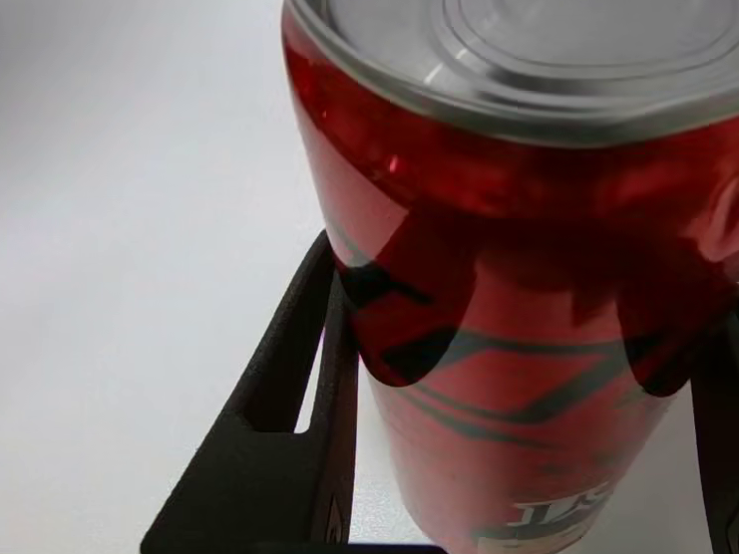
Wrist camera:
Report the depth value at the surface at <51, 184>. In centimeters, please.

25.1cm

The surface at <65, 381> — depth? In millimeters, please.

226mm

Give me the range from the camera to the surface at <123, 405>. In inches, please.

8.6in

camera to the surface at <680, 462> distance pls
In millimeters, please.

181mm

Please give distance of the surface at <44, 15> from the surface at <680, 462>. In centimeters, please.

29.1cm

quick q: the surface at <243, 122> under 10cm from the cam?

no

